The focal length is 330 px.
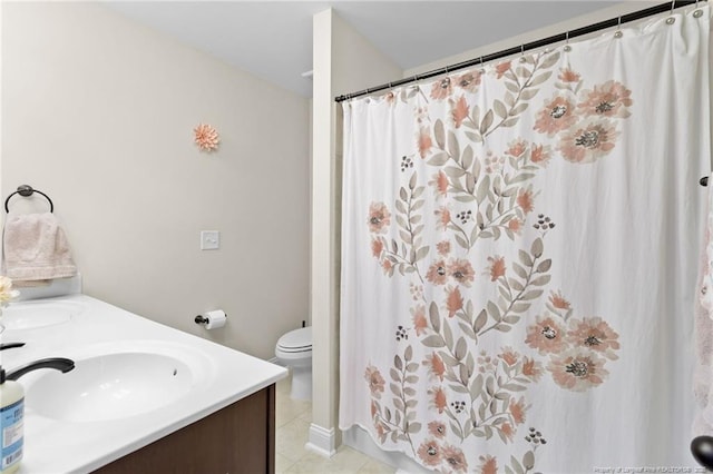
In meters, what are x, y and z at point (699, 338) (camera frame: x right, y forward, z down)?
(0.91, 0.87, 0.27)

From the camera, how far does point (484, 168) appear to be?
1350 mm

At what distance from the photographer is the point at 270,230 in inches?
103

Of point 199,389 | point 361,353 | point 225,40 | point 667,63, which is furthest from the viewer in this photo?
point 225,40

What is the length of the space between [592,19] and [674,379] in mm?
1833

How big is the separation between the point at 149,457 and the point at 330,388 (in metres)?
1.20

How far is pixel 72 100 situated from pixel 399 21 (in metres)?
1.76

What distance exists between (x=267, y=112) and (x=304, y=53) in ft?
1.87

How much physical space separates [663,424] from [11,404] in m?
1.68

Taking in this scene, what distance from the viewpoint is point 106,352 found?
3.24 ft

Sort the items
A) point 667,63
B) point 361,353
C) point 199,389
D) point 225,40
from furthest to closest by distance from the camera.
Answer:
point 225,40
point 361,353
point 667,63
point 199,389

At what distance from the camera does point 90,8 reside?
1.66 m

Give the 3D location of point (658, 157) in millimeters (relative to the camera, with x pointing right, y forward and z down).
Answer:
(980, 1054, -258)

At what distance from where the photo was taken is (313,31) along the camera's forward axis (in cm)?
182

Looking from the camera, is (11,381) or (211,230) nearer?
(11,381)

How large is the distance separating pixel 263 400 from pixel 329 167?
1.20 m

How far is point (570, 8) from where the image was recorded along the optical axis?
175 cm

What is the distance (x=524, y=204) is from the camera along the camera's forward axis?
1265mm

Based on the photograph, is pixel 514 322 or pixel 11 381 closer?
pixel 11 381

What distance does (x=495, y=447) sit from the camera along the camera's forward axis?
133 centimetres

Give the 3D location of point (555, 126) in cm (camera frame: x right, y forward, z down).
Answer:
(74, 120, -41)

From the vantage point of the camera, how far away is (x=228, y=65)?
228cm

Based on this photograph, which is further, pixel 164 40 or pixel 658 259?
pixel 164 40
